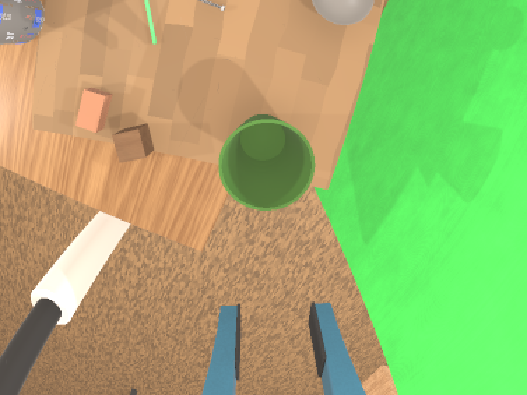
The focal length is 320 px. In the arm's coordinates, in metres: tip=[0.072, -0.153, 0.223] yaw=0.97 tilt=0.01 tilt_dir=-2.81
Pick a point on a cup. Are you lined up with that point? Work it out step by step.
Cup: at (266, 164)
Going straight down, the gripper lands at: (260, 149)
Error right in the picture ~ 0.007 m
Error up in the picture ~ -0.015 m
Picture right, in the arm's axes = (cos(yaw), sin(yaw)) = (cos(0.97), sin(0.97)) = (0.565, 0.825)
Picture up, in the arm's axes = (-sin(yaw), cos(yaw)) = (-0.825, 0.565)
Move = error right * picture right + error up * picture up = 0.007 * (0.565, 0.825) + (-0.015) * (-0.825, 0.565) = (0.016, -0.003) m
Target = tip + move = (0.072, -0.153) + (0.016, -0.003) = (0.088, -0.156) m
Length of the move = sqrt(0.016**2 + (-0.003)**2) = 0.016 m
Lined up (within 0.02 m)? 0.016 < 0.02, so yes
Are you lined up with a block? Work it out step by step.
Block: at (133, 143)
Going straight down, the gripper lands at: (260, 149)
Error right in the picture ~ -0.144 m
Error up in the picture ~ 0.021 m
Picture right, in the arm's axes = (cos(yaw), sin(yaw)) = (cos(0.97), sin(0.97)) = (0.565, 0.825)
Picture up, in the arm's axes = (-sin(yaw), cos(yaw)) = (-0.825, 0.565)
Move = error right * picture right + error up * picture up = -0.144 * (0.565, 0.825) + 0.021 * (-0.825, 0.565) = (-0.099, -0.107) m
Target = tip + move = (0.072, -0.153) + (-0.099, -0.107) = (-0.027, -0.260) m
Length of the move = sqrt((-0.099)**2 + (-0.107)**2) = 0.146 m
Lined up (within 0.02 m)? 0.146 >= 0.02, so no
